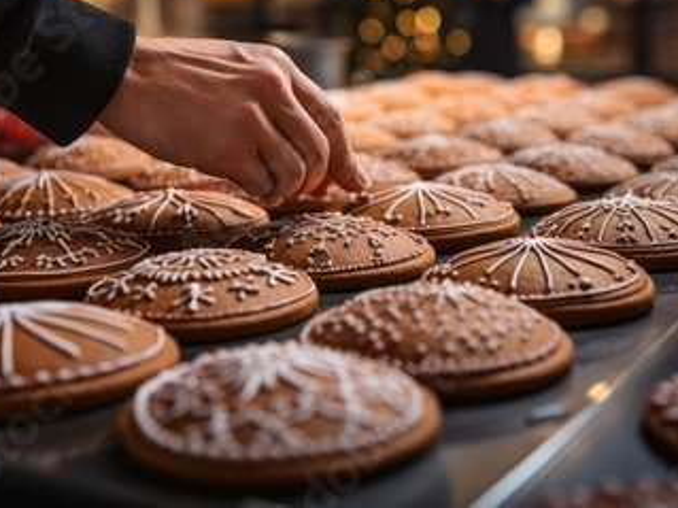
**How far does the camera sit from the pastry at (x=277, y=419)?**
48.7 centimetres

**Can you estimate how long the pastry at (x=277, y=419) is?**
10.0 centimetres

